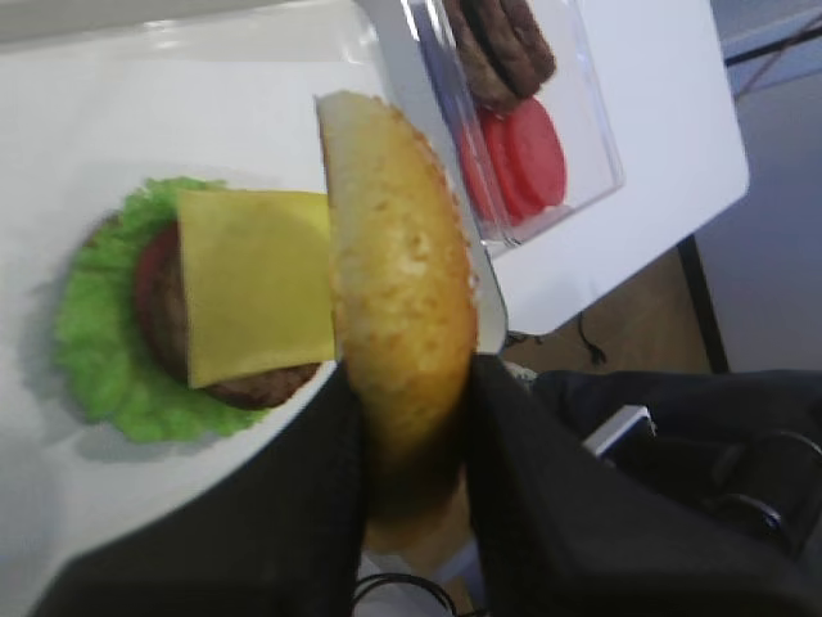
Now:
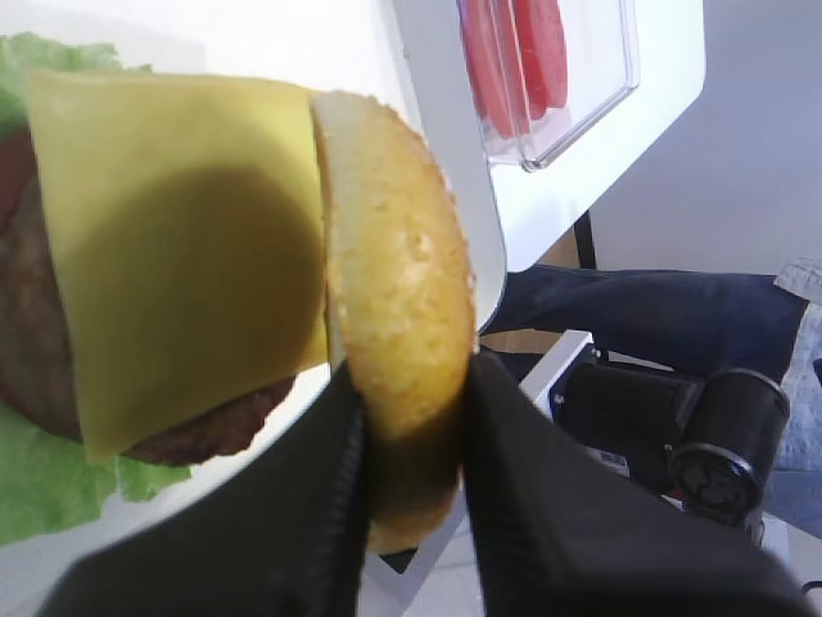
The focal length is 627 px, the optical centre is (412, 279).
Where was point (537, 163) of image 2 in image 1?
[518, 241]
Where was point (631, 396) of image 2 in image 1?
[677, 459]
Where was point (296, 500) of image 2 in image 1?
on the gripper
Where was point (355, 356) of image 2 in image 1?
moved
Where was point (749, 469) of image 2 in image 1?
[781, 521]
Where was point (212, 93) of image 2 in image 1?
[269, 198]
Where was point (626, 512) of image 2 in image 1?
on the gripper
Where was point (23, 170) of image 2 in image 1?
[174, 238]
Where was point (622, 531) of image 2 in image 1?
on the gripper
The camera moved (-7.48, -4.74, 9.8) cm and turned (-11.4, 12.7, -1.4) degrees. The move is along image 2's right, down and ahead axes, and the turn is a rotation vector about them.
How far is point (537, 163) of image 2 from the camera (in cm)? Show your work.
Match in image 1: (518, 241)
Lens distortion: small
Corrected for the turn = (518, 241) rotated by (11.4, -12.7, 1.4) degrees = (381, 114)
Parallax in x = 381 - 537 = -156 px
Pixels from centre = 381 - 412 = -31 px
Depth = (focal length × move right - pixels from centre × move ahead) / parallax = (627 × (-7.48) - (-31) × 9.8) / (-156) = (-4689.96 - (-303.8)) / (-156) = -4386.16 / (-156) = 28.1 cm
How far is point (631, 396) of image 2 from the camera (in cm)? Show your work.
Match in image 1: (677, 459)
Lens distortion: small
Corrected for the turn = (677, 459) rotated by (11.4, -12.7, 1.4) degrees = (516, 326)
Parallax in x = 516 - 631 = -115 px
Pixels from centre = 516 - 412 = 104 px
Depth = (focal length × move right - pixels from centre × move ahead) / parallax = (627 × (-7.48) - 104 × 9.8) / (-115) = (-4689.96 - 1019.2) / (-115) = -5709.16 / (-115) = 49.6 cm
